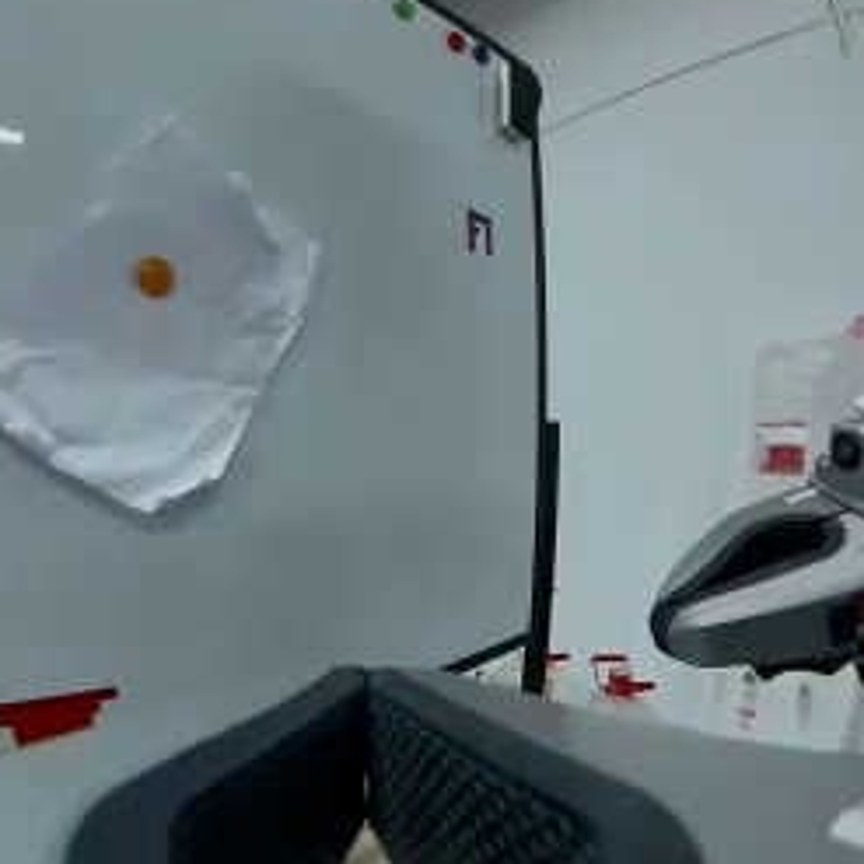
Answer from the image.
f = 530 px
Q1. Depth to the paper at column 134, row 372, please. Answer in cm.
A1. 40cm.

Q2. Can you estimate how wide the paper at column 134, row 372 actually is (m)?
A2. 0.22m.

